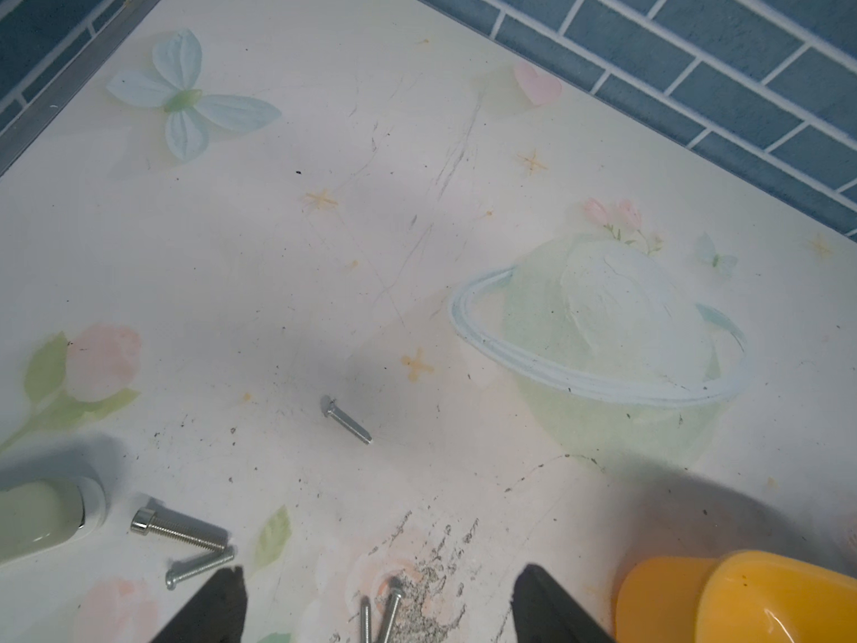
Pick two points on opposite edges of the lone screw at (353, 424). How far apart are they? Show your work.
True size: about 3.3 cm
Edge pixels: (327, 405), (371, 437)
Size in the image = sqrt((371 - 327)^2 + (437 - 405)^2) = 54 px
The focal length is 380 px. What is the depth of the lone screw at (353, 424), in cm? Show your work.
Distance = focal length * true size / size in the image = 380 * 3.3 / 54 = 23.2 cm
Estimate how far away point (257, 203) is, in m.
0.27
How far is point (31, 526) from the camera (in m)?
0.16
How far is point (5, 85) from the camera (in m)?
0.29
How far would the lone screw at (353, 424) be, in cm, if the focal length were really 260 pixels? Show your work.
Distance = focal length * true size / size in the image = 260 * 3.3 / 54 = 15.9 cm
